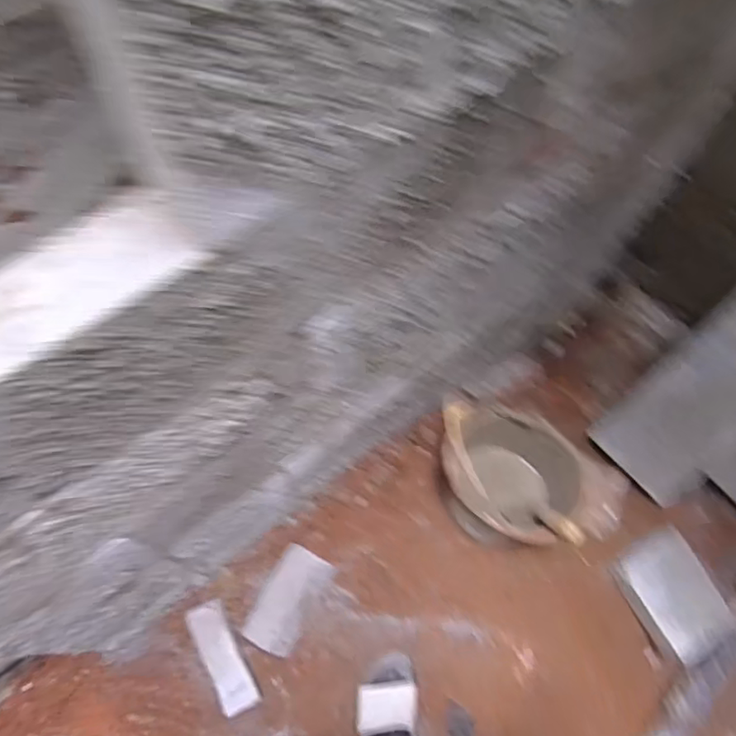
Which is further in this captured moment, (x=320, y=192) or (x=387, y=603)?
(x=387, y=603)

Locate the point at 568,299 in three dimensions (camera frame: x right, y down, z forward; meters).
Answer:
(0.496, -0.169, 1.492)

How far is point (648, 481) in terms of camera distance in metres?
1.296

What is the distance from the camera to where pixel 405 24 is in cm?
38.0

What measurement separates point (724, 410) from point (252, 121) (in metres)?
1.162

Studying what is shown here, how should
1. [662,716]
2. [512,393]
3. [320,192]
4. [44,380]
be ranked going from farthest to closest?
[512,393]
[662,716]
[320,192]
[44,380]

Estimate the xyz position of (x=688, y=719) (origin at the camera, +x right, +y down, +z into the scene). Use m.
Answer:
(0.621, 0.681, 1.166)

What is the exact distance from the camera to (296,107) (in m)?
0.373

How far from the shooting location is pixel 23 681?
1176 millimetres

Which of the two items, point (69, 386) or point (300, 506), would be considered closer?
point (69, 386)

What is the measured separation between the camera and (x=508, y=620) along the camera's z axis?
119.8 cm

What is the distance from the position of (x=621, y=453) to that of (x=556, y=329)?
35.8 cm

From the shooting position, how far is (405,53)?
399mm

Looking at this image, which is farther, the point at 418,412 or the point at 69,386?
the point at 418,412

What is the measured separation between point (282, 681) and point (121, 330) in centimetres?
98.3

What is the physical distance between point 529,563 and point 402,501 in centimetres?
29.1

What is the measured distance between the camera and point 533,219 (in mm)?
810

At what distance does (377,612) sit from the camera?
120.9 centimetres

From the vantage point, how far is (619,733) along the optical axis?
3.768 ft

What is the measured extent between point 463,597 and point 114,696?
0.721m

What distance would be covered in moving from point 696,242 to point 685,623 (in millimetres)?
790

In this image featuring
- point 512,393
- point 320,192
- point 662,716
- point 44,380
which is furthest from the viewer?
point 512,393

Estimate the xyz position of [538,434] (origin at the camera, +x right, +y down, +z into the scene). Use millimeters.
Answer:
(350, 136, 1238)
